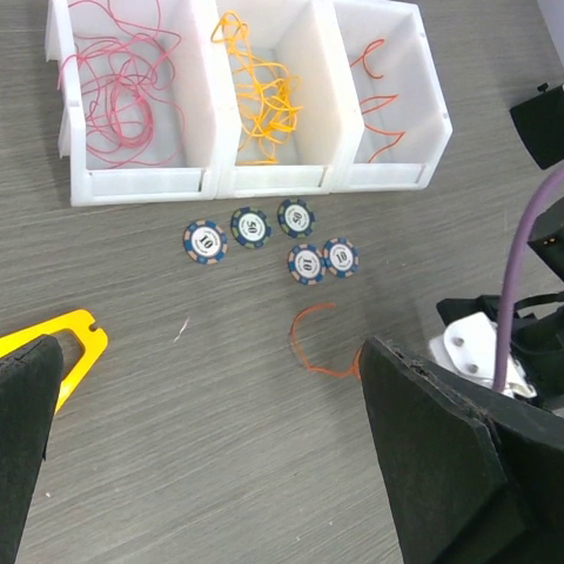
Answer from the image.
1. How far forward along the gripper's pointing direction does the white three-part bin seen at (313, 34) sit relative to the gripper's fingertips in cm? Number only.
39.2
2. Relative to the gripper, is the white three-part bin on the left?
Nope
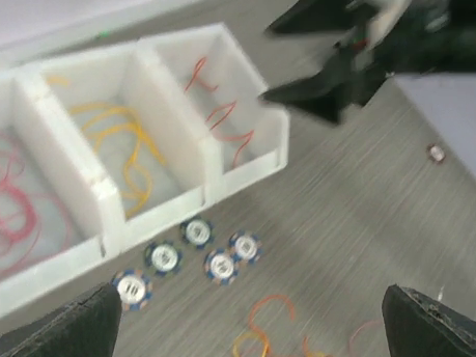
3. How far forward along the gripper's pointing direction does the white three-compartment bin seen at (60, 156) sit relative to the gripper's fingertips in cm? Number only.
22.3
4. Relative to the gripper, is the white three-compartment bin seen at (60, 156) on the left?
Yep
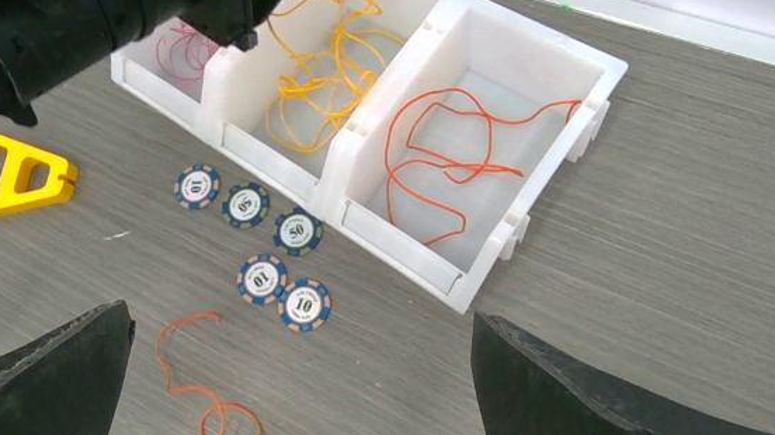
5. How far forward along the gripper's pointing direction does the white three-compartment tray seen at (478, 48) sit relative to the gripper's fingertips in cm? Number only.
32.0
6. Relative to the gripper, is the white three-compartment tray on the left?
Nope
